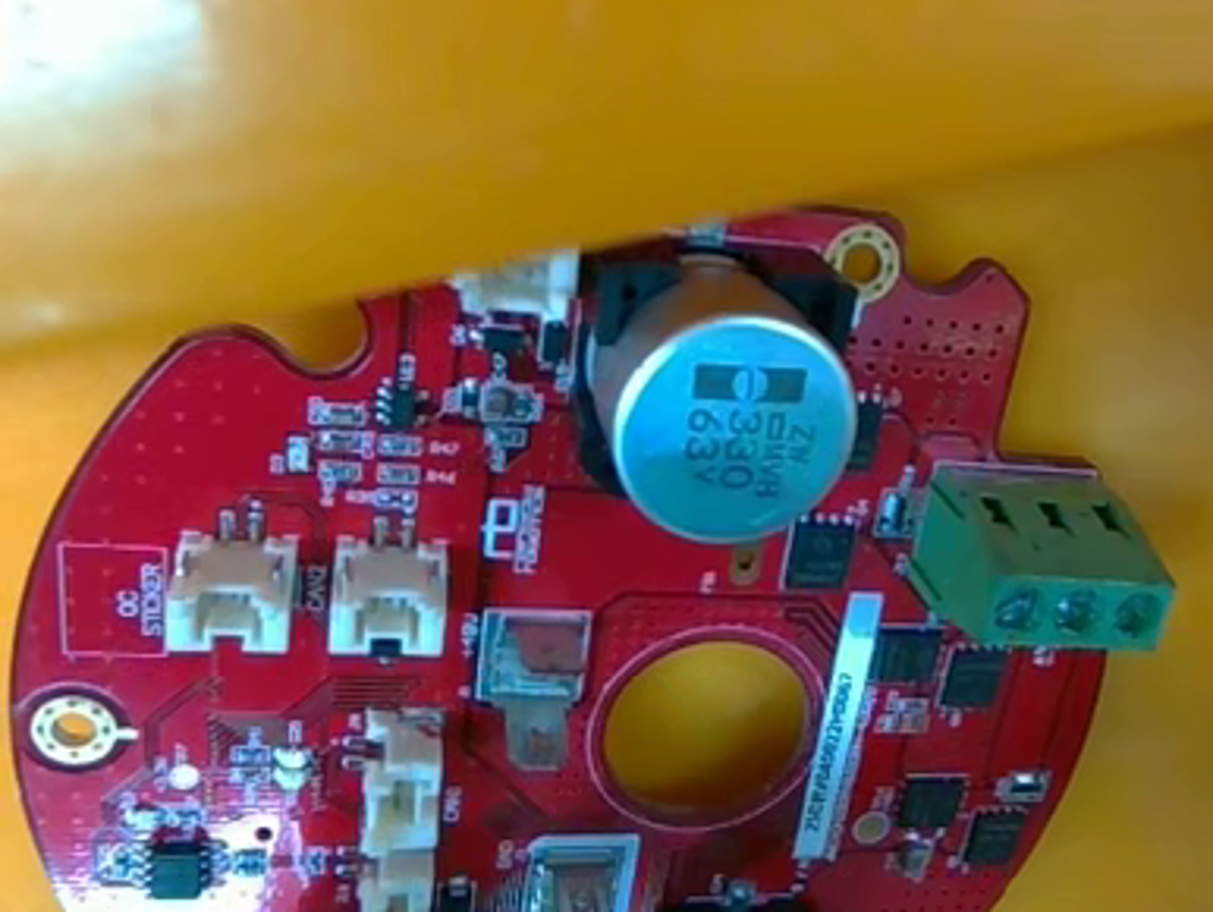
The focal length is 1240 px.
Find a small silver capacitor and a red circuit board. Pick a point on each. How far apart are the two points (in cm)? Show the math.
Small silver capacitor: pixel (714, 400), depth: about 7.6 cm
Red circuit board: pixel (234, 422), depth: about 8.7 cm
Offset across the image: about 3.4 cm
Depth offset = 8.7 - 7.6 = 1.1 cm
Distance = sqrt(offset across the image^2 + depth offset^2) = sqrt(3.4^2 + 1.1^2) = 3.6 cm
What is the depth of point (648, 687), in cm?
10.4
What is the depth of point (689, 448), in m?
0.077
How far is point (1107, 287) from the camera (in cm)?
10.1
